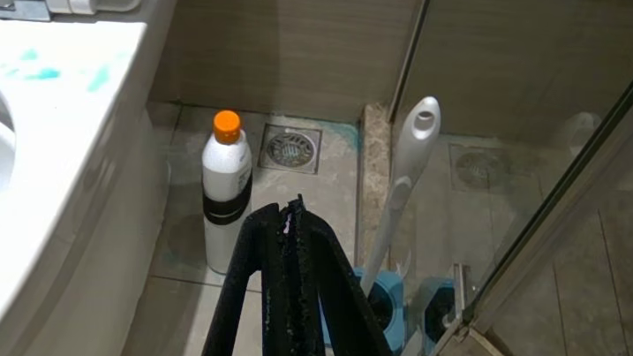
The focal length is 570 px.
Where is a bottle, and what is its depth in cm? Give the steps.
Position in the image: (228, 161)
Edges: (203, 192), (251, 192)
Size in pixels = 251 - 203 = 48 px
Actual size ~ 6.1 cm
Depth = focal length * actual size / size in pixels = 570 * 6.1 / 48 = 72.4 cm
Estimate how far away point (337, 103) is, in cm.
100.3
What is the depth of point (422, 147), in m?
0.411
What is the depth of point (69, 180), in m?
0.425
